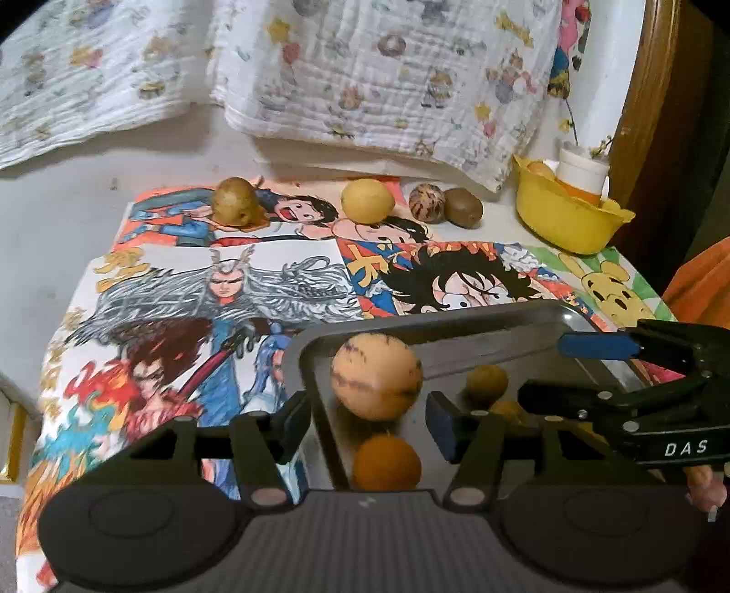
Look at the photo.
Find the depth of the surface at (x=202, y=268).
27.7cm

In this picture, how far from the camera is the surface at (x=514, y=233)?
47.0cm

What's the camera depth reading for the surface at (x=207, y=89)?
29.8cm

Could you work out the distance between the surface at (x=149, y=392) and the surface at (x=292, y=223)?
25.3cm

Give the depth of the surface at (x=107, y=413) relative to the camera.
15.4cm

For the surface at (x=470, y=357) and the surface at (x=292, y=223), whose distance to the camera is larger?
The surface at (x=292, y=223)

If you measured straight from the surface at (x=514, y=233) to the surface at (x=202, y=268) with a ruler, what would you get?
42.7cm

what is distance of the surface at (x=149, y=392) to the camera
17.2cm

